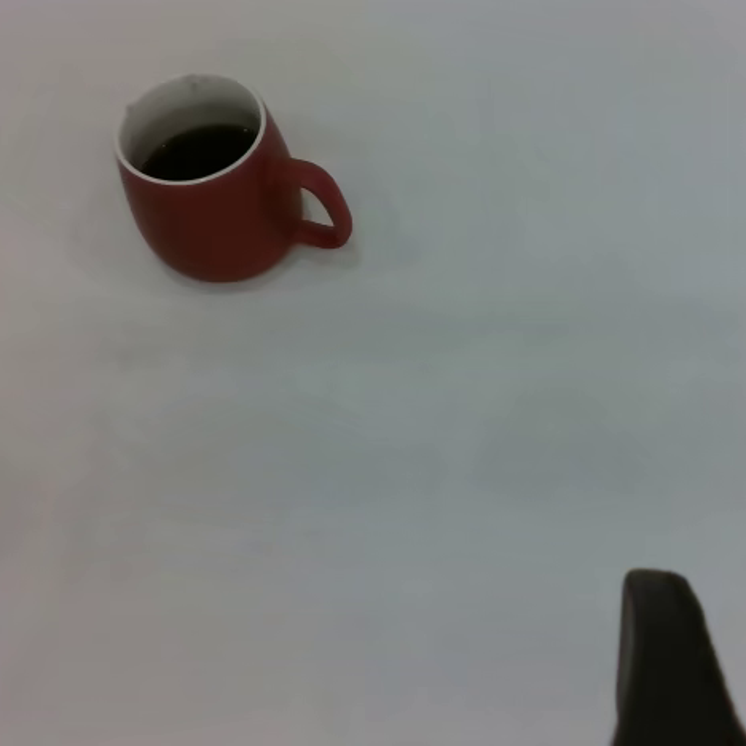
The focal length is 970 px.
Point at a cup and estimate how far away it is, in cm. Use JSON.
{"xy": [228, 223], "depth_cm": 52.9}
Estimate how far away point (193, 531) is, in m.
0.495
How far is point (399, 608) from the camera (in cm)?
47.6
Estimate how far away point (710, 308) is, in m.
0.567
